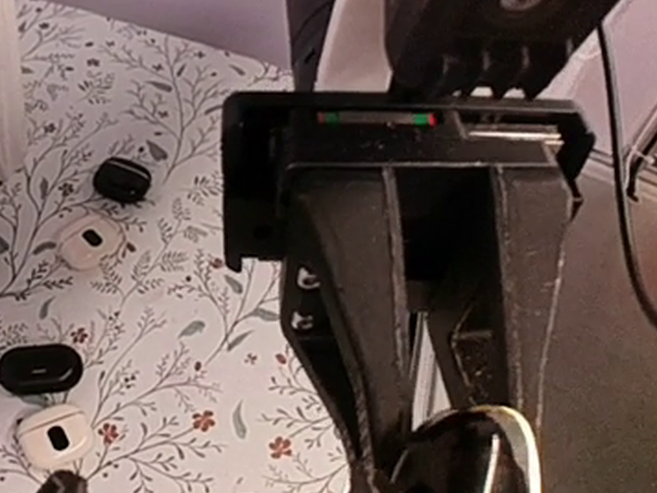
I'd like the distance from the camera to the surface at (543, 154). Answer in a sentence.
From the viewpoint of this photo, the surface at (543, 154) is 152 mm away.
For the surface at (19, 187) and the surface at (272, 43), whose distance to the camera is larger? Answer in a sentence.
Given the surface at (19, 187) and the surface at (272, 43), the farther one from the lens is the surface at (272, 43).
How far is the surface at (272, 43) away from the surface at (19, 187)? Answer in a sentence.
In the real scene, the surface at (272, 43) and the surface at (19, 187) are separated by 403 mm, point to point.
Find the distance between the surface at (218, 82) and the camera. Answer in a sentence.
The distance between the lens and the surface at (218, 82) is 728 mm.
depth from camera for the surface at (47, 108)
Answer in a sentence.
The camera sees the surface at (47, 108) at a depth of 626 mm.
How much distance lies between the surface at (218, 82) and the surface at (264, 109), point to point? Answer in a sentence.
Measured in 3D, the distance from the surface at (218, 82) to the surface at (264, 109) is 611 mm.
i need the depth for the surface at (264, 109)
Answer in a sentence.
The camera sees the surface at (264, 109) at a depth of 150 mm.
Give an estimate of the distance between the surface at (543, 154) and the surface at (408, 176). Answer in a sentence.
distance from the surface at (543, 154) to the surface at (408, 176) is roughly 37 mm
